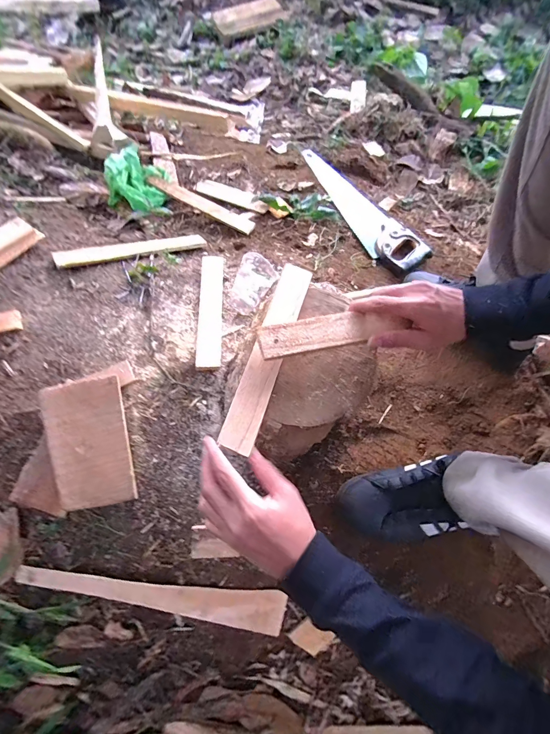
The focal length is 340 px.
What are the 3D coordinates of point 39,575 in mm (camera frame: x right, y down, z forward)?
(-349, 308, 504)

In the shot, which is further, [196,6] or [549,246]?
[196,6]

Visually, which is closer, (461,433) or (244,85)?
(461,433)

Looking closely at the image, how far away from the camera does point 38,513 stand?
1.642 feet

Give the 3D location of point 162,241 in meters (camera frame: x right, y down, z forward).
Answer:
(-0.236, -0.262, 0.712)

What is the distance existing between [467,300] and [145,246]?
59.1 cm

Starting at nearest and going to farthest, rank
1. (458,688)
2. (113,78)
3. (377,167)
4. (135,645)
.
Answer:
(458,688) → (135,645) → (377,167) → (113,78)

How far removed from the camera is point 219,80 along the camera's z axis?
1328 millimetres

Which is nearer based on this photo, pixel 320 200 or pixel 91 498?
pixel 91 498

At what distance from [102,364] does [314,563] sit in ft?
1.418

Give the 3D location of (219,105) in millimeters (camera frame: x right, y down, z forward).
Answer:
(-196, -928, 1210)

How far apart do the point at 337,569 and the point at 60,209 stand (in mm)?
892

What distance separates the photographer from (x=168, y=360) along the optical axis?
0.554 meters

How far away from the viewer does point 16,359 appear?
1.785 feet

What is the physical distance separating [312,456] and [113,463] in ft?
0.985

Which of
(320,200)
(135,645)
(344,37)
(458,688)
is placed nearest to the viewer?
(458,688)

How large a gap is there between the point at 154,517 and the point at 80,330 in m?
0.327

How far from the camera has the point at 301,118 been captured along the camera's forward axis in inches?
47.02

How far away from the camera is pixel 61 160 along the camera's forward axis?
840 millimetres

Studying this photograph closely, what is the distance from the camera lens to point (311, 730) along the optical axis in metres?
0.561

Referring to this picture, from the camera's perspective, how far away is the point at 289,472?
52.7 cm

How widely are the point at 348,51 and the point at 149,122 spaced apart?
964mm

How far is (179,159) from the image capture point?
3.048 ft
